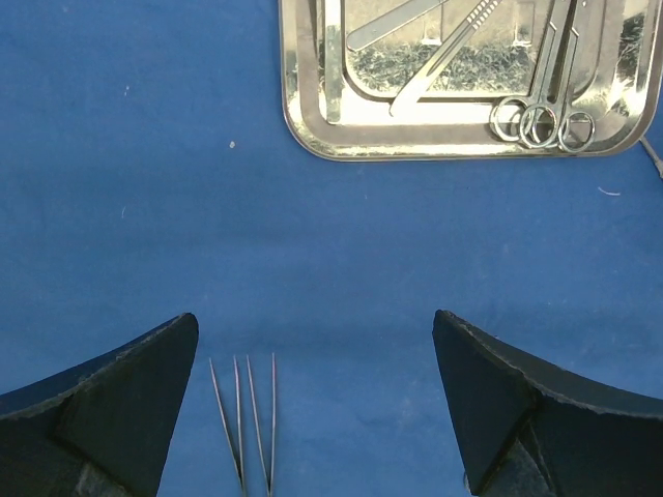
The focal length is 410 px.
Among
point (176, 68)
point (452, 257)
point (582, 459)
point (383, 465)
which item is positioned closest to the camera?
point (582, 459)

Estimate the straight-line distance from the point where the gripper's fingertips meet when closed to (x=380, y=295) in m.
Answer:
0.13

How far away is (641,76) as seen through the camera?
26.6 centimetres

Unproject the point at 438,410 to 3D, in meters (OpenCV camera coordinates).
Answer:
(0.077, 0.122, 0.308)

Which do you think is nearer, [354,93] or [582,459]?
[582,459]

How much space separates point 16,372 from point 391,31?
319 millimetres

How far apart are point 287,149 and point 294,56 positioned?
0.175 feet

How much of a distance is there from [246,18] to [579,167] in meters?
0.24

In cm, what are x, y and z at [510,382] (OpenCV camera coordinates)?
(3.7, 2.8, 8.7)

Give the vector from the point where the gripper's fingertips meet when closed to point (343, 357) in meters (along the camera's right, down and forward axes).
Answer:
(0.012, 0.050, 0.136)

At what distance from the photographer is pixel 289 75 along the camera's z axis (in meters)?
0.24

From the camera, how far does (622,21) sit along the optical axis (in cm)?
25.8

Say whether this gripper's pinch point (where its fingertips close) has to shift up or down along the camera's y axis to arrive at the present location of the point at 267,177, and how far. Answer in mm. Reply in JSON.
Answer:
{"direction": "up", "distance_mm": 70}

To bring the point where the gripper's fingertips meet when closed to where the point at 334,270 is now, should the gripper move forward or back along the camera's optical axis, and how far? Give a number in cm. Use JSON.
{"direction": "forward", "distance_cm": 11.8}

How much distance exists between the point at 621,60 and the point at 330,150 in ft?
0.66

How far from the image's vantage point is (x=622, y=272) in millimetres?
295

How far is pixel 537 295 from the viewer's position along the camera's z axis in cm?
29.0

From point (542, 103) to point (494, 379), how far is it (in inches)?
9.05

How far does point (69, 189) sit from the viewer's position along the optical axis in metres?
0.24

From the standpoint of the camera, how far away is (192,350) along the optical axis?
0.464ft

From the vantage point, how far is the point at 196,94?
0.23 meters

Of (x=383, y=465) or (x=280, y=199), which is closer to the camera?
(x=280, y=199)

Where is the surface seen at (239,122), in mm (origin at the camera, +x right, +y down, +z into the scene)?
(-59, -77, 240)

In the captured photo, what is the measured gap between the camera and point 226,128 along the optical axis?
0.24 m

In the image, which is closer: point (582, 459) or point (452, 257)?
point (582, 459)

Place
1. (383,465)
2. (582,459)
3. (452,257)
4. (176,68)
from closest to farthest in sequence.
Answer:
(582,459) < (176,68) < (452,257) < (383,465)

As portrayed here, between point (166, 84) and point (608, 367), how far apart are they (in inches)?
14.86
